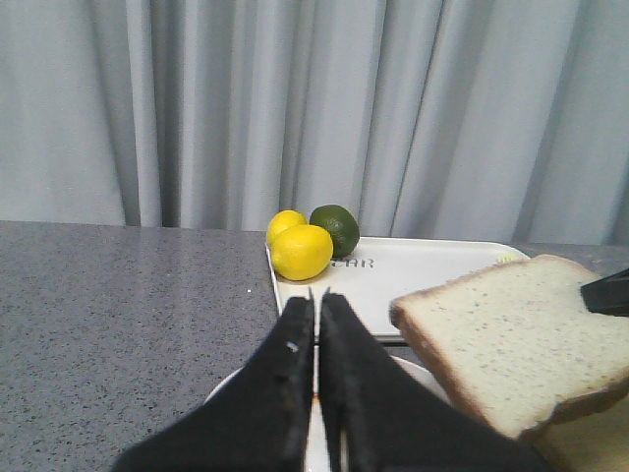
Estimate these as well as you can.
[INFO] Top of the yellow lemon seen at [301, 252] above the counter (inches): 2
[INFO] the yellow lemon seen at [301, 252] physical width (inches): 3
